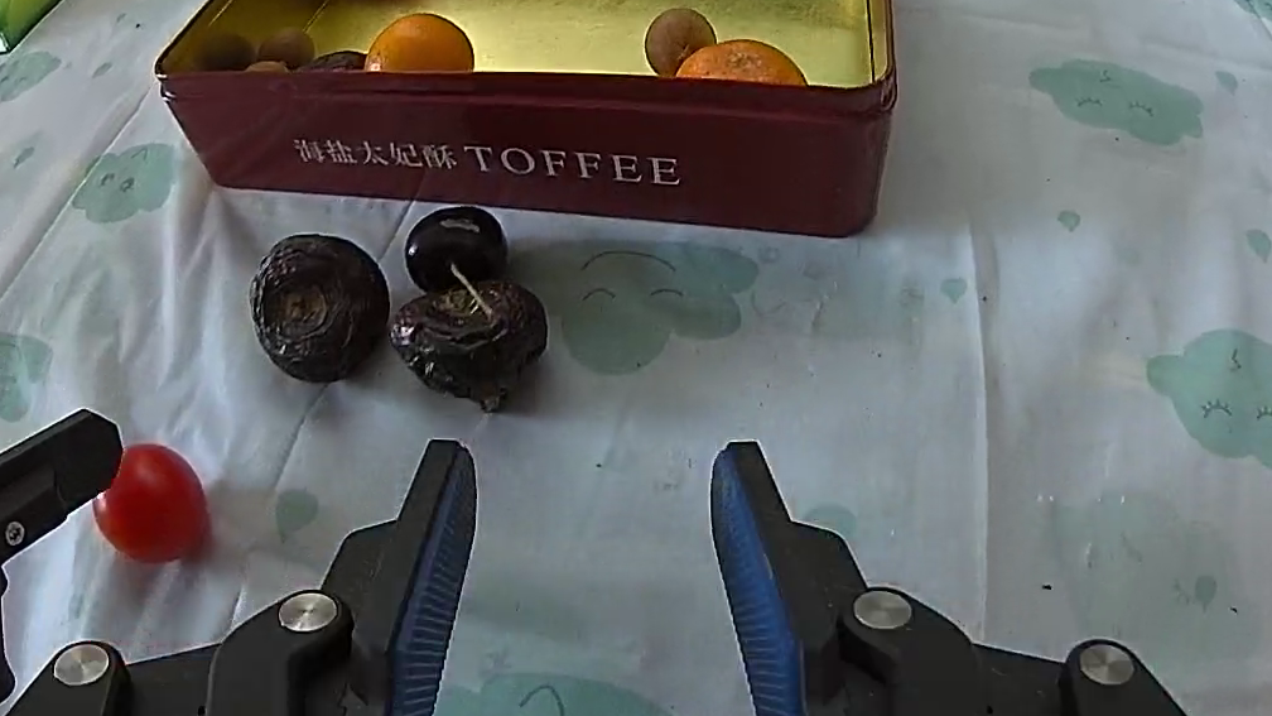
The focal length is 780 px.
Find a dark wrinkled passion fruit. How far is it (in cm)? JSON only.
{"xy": [318, 288], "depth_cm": 19.4}
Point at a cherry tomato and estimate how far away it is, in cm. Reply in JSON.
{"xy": [150, 510], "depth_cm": 15.9}
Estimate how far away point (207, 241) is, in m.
0.244
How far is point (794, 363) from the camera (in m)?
0.188
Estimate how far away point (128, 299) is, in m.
0.233
